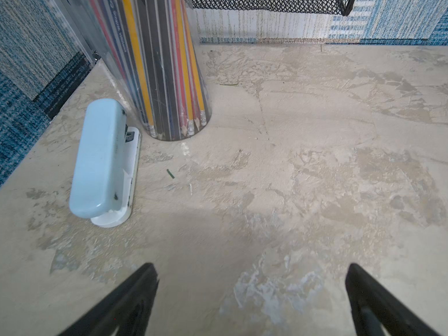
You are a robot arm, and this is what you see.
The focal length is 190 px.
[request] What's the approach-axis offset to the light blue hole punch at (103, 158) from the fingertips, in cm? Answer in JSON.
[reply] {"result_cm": 8.5}
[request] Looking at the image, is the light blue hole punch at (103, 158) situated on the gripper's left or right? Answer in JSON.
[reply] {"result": "left"}
